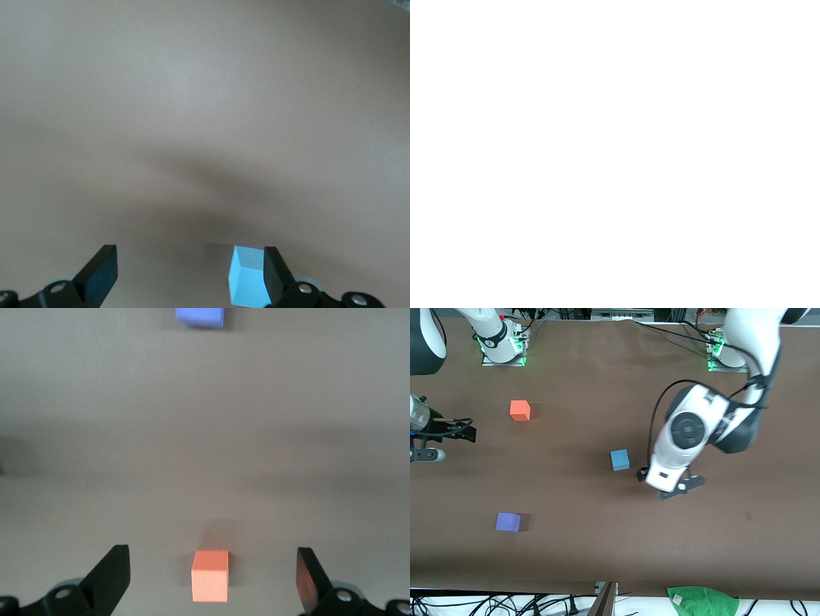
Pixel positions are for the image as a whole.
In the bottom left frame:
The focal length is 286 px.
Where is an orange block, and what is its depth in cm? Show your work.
Pixel: (211, 575)
Opposite edges: (191, 575), (228, 576)
Size in pixels = √((228 - 191)² + (576 - 575)²) = 37 px
Actual size ≈ 6.2 cm
Distance = focal length · actual size / size in pixels = 286 · 6.2 / 37 = 47.9 cm
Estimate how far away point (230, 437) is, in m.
0.474
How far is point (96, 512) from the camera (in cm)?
51.3
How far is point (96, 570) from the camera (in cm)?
12.2
